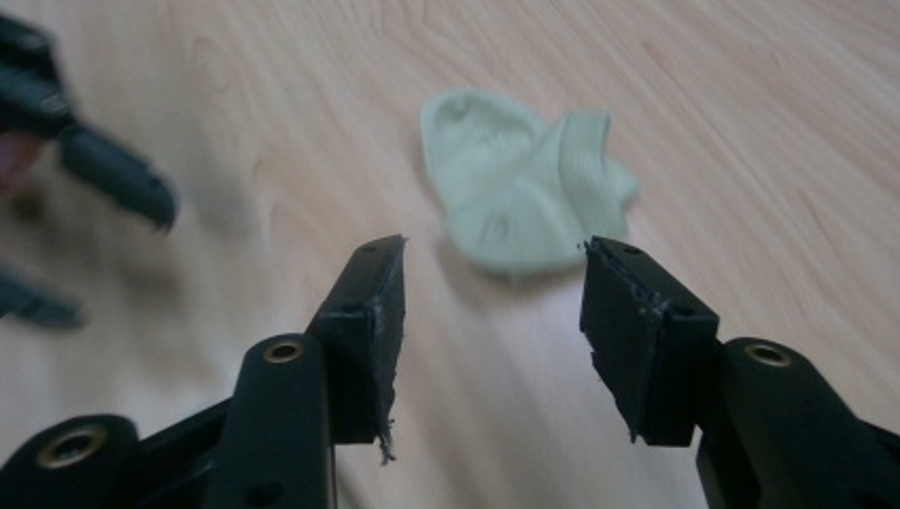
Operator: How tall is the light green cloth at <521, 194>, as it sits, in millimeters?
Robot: 24
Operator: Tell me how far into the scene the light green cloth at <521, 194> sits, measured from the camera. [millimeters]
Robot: 203
